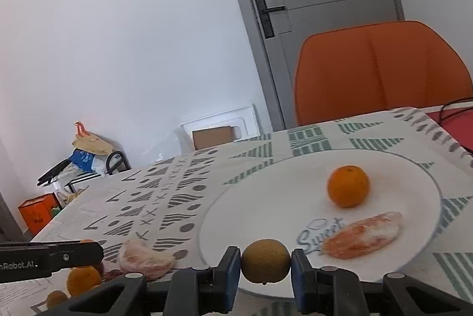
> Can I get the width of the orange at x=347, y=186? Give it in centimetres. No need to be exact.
4
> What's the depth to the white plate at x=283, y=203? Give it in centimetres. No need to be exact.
32
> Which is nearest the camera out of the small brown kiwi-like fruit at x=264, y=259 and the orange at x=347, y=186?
small brown kiwi-like fruit
